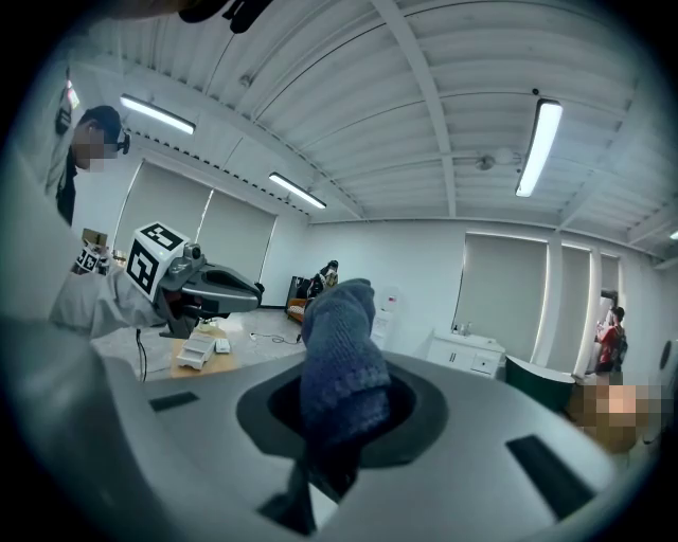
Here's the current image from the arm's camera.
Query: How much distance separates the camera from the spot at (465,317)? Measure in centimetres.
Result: 213.0 centimetres
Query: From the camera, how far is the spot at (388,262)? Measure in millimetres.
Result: 3010 millimetres
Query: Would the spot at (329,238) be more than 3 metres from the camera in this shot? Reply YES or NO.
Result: YES
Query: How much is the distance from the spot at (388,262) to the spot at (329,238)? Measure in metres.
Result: 1.651 metres
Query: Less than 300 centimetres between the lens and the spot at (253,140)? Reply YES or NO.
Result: YES
